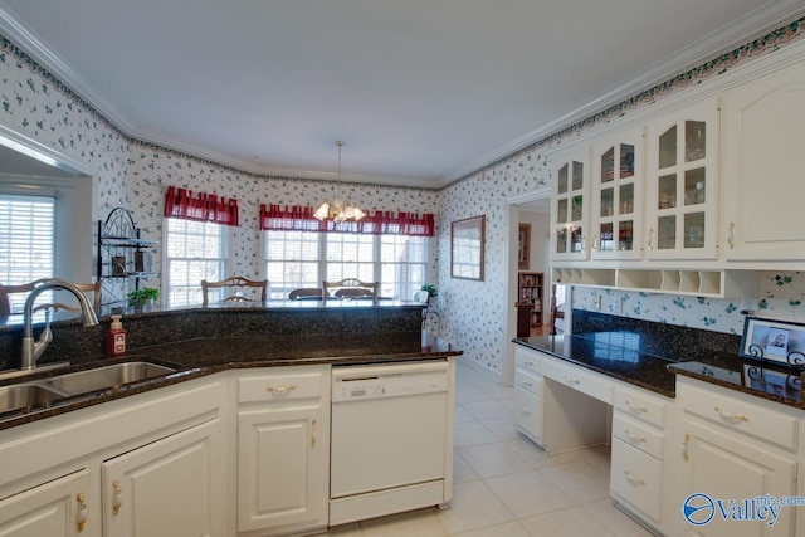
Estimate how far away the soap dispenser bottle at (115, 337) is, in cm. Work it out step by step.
Opposite edges: (116, 314), (116, 356)
Real size ≈ 20.3 cm
Size in the image = 356 - 314 = 42 px
Focal length ≈ 370 px
Depth = focal length * real size / size in the image = 370 * 20.3 / 42 = 178.8 cm
